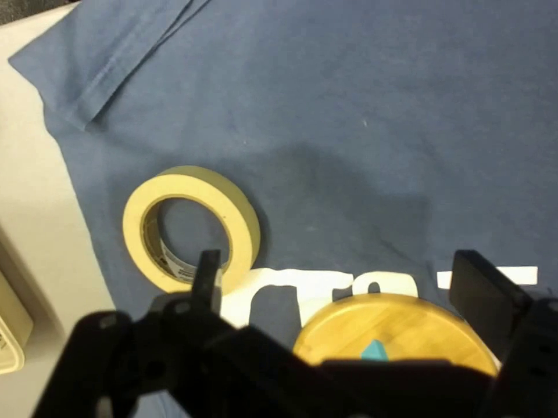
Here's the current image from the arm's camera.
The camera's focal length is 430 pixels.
Relative to the camera, pixel 381,385 sits at a depth of 90 millimeters.
The estimated depth of the masking tape roll at 241,223 from the camera is 323 millimeters.
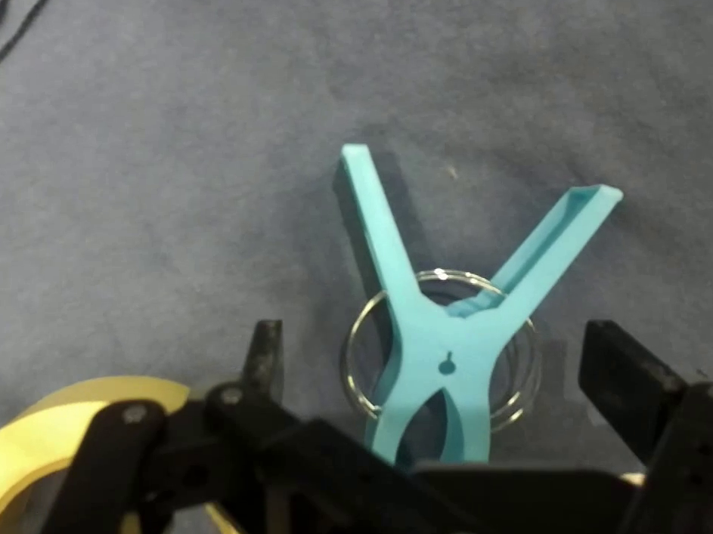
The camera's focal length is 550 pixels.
Relative to the camera, the tape roll at 10,447 sits at a depth of 160 millimeters.
The estimated depth of pixel 480,23 from the camera is 172 millimeters.
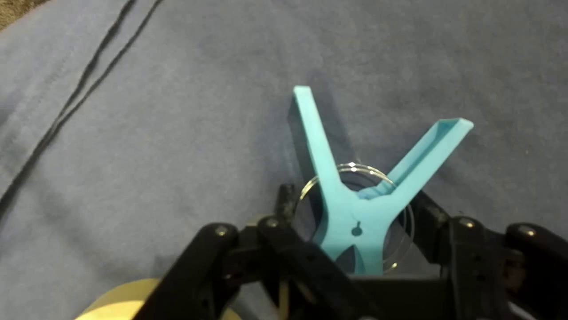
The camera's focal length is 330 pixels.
Relative to the camera, pixel 37,170 sits at a depth of 176 millimeters.
The estimated depth of the light-blue plastic spring clamp at 350,211 from the camera is 151 millimeters.
